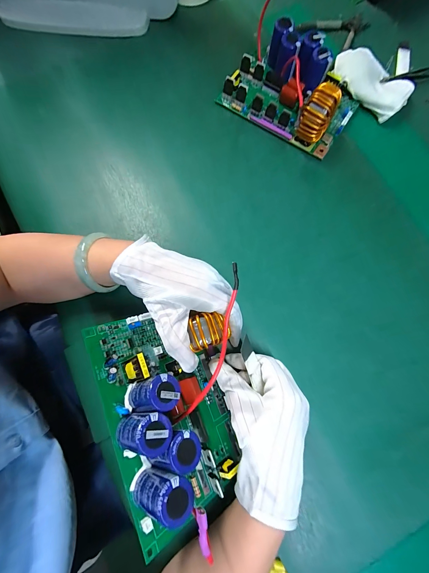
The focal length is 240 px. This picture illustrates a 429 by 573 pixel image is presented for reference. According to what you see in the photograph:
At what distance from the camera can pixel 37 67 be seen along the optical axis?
391 millimetres

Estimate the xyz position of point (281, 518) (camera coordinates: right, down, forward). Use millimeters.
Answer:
(55, 190, 199)

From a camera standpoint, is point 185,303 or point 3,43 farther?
point 3,43

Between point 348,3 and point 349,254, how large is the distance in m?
0.490

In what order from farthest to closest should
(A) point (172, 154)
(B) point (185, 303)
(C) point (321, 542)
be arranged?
1. (A) point (172, 154)
2. (C) point (321, 542)
3. (B) point (185, 303)

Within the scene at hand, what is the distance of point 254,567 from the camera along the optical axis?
203 mm

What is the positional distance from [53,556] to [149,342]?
20.1 cm

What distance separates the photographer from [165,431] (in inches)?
7.55

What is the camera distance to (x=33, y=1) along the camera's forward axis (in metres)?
0.393

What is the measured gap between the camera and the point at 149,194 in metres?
0.360

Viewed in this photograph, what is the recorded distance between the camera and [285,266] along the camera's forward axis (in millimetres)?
344

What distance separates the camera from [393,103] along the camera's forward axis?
0.375 m

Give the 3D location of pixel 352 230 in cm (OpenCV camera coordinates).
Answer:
(19.8, -8.0, 35.1)

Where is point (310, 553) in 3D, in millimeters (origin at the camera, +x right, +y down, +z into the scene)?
(106, 293, 266)

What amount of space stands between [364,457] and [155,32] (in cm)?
71.5

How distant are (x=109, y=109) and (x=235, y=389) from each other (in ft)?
1.510

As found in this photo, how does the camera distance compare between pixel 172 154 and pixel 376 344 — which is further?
pixel 172 154

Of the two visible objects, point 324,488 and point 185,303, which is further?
point 324,488

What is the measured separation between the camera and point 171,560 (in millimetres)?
256

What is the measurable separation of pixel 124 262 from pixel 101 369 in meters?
0.106

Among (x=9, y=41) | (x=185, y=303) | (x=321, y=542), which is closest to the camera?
(x=185, y=303)

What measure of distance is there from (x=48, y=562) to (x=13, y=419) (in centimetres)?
13.3

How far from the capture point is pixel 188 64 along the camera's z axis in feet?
1.316
